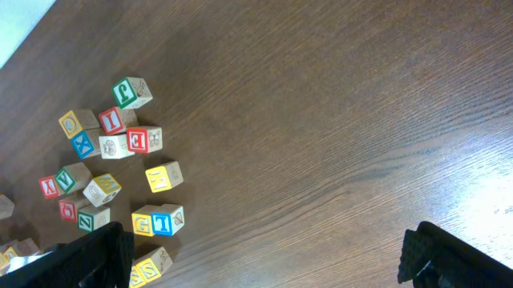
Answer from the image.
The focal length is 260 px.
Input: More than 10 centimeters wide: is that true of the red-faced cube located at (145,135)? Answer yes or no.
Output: no
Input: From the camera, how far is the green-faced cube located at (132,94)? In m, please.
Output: Depth: 0.315 meters.
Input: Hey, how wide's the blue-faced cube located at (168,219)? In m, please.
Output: Somewhere near 0.041 meters.
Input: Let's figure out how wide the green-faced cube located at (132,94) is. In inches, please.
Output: I'd put it at 1.6 inches.
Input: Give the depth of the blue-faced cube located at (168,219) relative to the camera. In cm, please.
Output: Estimated at 33.3 centimeters.
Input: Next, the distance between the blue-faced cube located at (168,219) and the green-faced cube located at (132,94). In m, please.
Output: The distance is about 0.163 meters.
